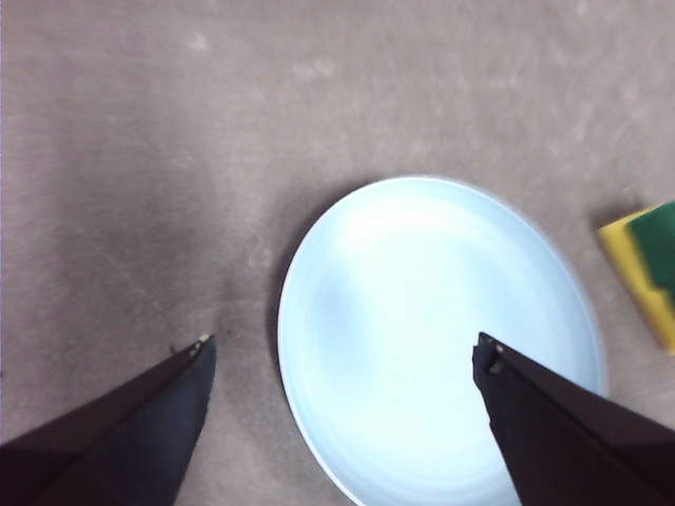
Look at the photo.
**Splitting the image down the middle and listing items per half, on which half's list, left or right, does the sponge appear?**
Right

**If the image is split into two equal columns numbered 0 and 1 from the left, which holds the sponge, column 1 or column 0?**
Column 1

